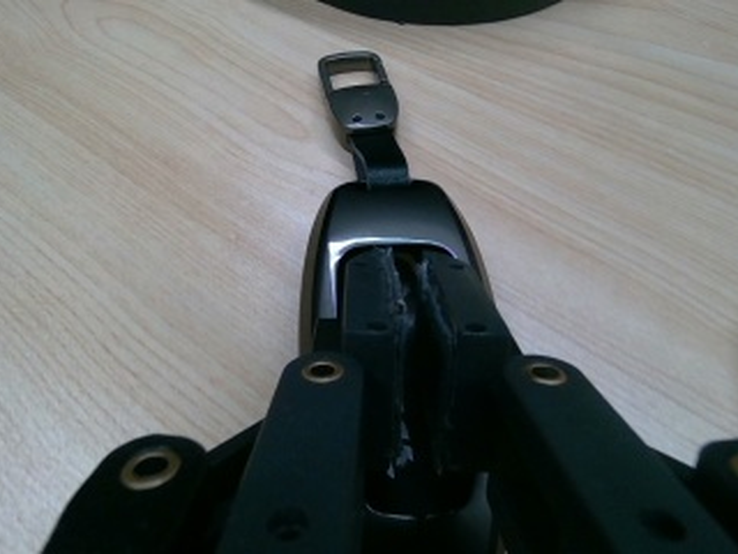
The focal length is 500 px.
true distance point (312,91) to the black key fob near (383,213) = 8.1 cm
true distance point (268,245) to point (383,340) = 6.5 cm
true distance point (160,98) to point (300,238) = 7.6 cm
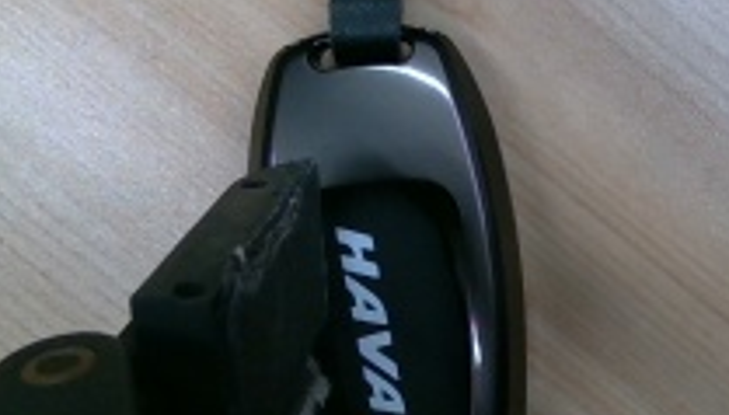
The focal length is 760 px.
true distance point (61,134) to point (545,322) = 8.9 cm
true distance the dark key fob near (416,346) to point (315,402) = 1.7 cm
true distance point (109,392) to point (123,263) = 7.3 cm
